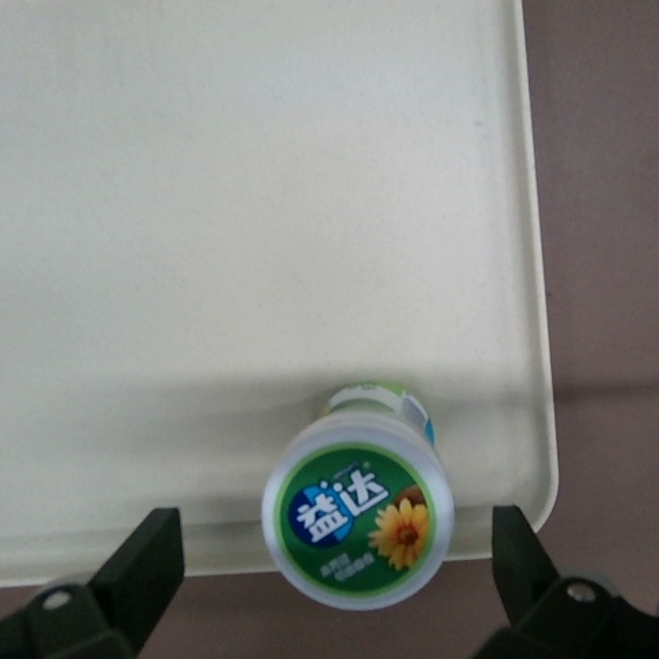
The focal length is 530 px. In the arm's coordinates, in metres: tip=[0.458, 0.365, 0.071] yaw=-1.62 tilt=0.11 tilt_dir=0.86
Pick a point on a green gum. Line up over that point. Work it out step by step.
Green gum: pixel (357, 527)
Going straight down, the gripper lands at: (342, 512)
Gap right in the image ≈ 0.005 m
Gap up in the image ≈ -0.003 m
Image right, in the arm's axes = (cos(yaw), sin(yaw)) = (cos(-1.62), sin(-1.62)) = (-0.049, -0.999)
Image up, in the arm's axes = (-sin(yaw), cos(yaw)) = (0.999, -0.049)
Move = gap right * image right + gap up * image up = 0.005 * (-0.049, -0.999) + (-0.003) * (0.999, -0.049) = (-0.003, -0.005) m
New position = tip + move = (0.458, 0.365) + (-0.003, -0.005) = (0.455, 0.360) m
Length of the move = sqrt((-0.003)^2 + (-0.005)^2) = 0.006 m
Lined up to begin with (within 0.02 m)? 0.006 < 0.02, so yes
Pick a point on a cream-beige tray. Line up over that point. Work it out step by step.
Cream-beige tray: pixel (205, 207)
Going straight down, the gripper lands at: (342, 512)
Gap right in the image ≈ -0.067 m
Gap up in the image ≈ 0.102 m
Image right, in the arm's axes = (cos(yaw), sin(yaw)) = (cos(-1.62), sin(-1.62)) = (-0.049, -0.999)
Image up, in the arm's axes = (-sin(yaw), cos(yaw)) = (0.999, -0.049)
Move = gap right * image right + gap up * image up = -0.067 * (-0.049, -0.999) + 0.102 * (0.999, -0.049) = (0.105, 0.062) m
New position = tip + move = (0.458, 0.365) + (0.105, 0.062) = (0.563, 0.427) m
Length of the move = sqrt(0.105^2 + 0.062^2) = 0.122 m
Lined up to begin with (within 0.02 m)? 0.122 >= 0.02, so no
